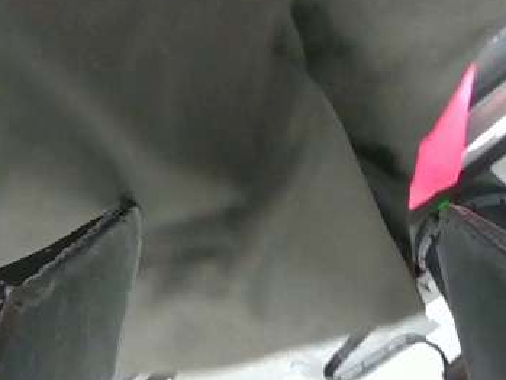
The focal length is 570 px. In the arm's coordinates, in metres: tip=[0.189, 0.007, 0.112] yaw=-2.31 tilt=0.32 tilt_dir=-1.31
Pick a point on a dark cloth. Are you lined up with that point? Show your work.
Dark cloth: at (208, 6)
Going straight down, the gripper lands at: (284, 214)
Gap right in the image ≈ -0.015 m
Gap up in the image ≈ 0.059 m
Image right, in the arm's axes = (cos(yaw), sin(yaw)) = (cos(-2.31), sin(-2.31)) = (-0.674, -0.739)
Image up, in the arm's axes = (-sin(yaw), cos(yaw)) = (0.739, -0.674)
Move = gap right · image right + gap up · image up = -0.015 · (-0.674, -0.739) + 0.059 · (0.739, -0.674) = (0.054, -0.029) m
New position = tip + move = (0.189, 0.007) + (0.054, -0.029) = (0.243, -0.022) m
Length of the move = √(0.054² + (-0.029)²) = 0.061 m
Lined up (within 0.02 m)? 0.061 ≥ 0.02, so no
